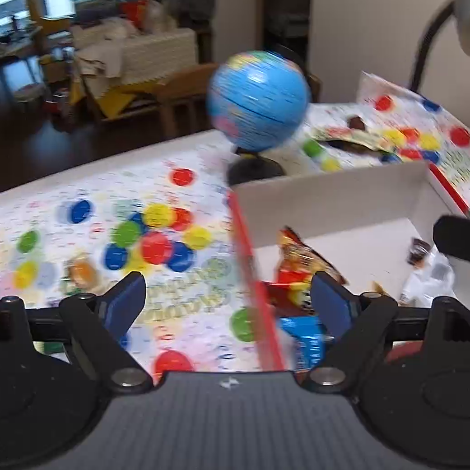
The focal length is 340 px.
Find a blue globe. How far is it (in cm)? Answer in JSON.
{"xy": [258, 96], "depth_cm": 39.7}
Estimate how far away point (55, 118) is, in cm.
229.9
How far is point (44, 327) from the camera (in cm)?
8.4
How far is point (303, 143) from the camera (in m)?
0.588
